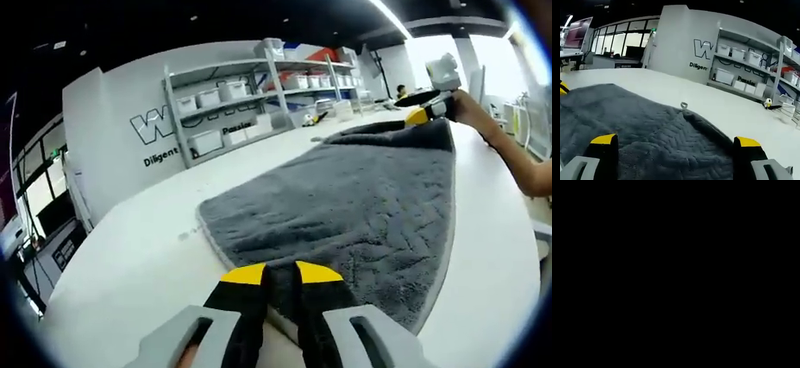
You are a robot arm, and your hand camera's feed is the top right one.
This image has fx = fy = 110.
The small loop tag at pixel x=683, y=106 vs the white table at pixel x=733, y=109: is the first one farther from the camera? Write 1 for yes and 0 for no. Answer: 0
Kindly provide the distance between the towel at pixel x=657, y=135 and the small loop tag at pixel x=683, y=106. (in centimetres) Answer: Close to 17.0 cm.
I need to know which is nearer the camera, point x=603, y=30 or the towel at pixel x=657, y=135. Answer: the towel at pixel x=657, y=135
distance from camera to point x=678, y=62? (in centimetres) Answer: Approximately 280.4 cm.
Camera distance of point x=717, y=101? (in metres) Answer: 0.575 m.
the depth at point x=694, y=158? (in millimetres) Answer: Point x=694, y=158 sits about 159 mm away.
